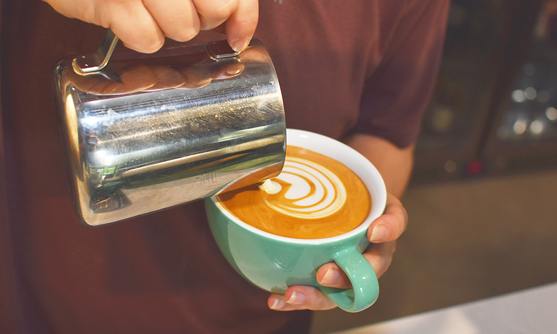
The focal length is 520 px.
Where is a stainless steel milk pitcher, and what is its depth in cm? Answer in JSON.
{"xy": [166, 126], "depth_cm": 25.2}
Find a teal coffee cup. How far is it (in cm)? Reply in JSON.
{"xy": [305, 254], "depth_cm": 29.6}
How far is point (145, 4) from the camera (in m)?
0.243
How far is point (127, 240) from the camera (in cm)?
39.2
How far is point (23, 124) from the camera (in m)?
0.351
